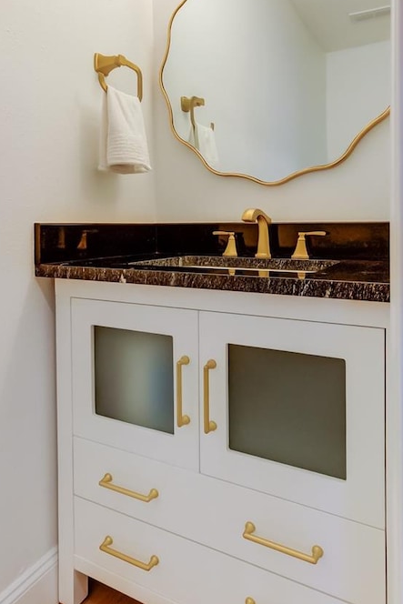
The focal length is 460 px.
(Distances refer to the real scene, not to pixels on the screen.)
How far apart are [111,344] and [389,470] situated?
0.67m

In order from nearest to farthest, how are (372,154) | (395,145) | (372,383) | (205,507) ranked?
(395,145), (372,383), (205,507), (372,154)

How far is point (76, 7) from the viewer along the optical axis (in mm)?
1262

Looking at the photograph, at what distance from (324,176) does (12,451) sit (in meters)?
1.16

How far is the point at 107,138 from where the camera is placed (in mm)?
1299

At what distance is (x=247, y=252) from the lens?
58.7 inches

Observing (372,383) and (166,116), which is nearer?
(372,383)

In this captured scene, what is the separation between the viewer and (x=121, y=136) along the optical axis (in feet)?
4.24

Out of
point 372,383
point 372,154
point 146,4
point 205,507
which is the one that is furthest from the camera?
point 146,4

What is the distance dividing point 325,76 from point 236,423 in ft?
3.43

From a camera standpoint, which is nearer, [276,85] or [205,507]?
[205,507]

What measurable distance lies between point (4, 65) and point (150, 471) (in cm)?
102

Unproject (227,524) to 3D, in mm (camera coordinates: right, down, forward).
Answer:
(55, 469, 984)

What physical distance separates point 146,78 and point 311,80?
1.98ft

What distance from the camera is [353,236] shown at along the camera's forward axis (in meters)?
1.32

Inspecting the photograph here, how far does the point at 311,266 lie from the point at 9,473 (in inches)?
37.6

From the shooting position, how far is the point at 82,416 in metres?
1.17

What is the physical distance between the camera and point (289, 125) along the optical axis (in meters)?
1.41

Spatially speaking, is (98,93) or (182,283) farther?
(98,93)

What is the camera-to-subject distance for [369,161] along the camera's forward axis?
1.31 m

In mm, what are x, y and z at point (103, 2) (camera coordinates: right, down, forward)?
(-305, -931, 1370)

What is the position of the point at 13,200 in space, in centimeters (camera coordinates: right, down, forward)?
(-46, -25, 109)

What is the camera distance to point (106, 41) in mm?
1394
